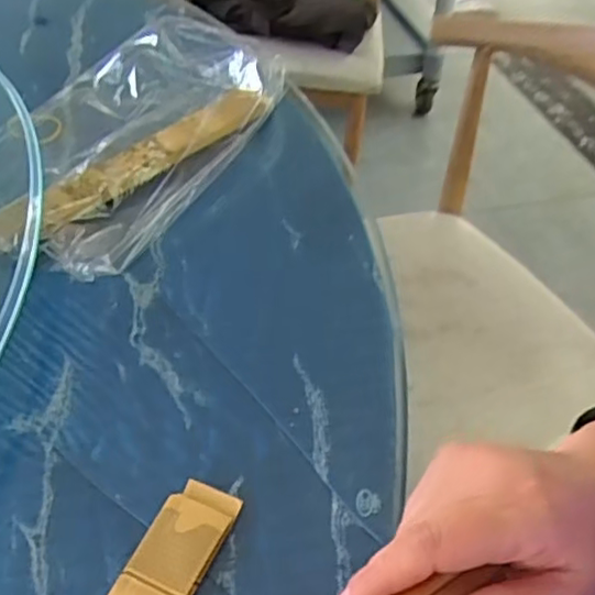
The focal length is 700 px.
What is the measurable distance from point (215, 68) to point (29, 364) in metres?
0.32

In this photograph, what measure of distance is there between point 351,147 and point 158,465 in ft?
3.83

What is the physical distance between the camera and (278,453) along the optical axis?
366 mm

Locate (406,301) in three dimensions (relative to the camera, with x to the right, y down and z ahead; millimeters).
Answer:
(139, 6, 892)

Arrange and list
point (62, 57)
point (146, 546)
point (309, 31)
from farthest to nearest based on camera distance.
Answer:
1. point (309, 31)
2. point (62, 57)
3. point (146, 546)

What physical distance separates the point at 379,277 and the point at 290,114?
229 millimetres

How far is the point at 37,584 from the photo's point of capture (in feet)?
1.02

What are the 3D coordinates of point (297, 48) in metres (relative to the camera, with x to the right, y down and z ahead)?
(-0.001, -0.496, 1.423)

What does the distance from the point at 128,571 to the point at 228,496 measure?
58 millimetres

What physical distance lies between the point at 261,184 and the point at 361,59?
2.944 feet

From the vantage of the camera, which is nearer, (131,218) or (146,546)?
(146,546)

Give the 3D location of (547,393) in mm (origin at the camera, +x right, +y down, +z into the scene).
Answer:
(282, 109, 790)

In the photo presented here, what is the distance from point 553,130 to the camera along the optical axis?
193.0 centimetres

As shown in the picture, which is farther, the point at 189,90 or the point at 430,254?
the point at 430,254

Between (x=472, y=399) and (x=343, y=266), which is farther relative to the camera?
(x=472, y=399)

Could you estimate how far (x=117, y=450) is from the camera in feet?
1.20

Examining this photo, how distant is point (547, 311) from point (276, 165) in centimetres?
47.3

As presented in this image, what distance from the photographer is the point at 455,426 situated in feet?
2.49

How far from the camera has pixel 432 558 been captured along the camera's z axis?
23.4 centimetres

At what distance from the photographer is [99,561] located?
0.32 meters

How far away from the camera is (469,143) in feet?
3.08

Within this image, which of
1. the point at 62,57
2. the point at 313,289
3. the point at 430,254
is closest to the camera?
the point at 313,289

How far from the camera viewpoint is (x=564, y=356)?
0.83 metres
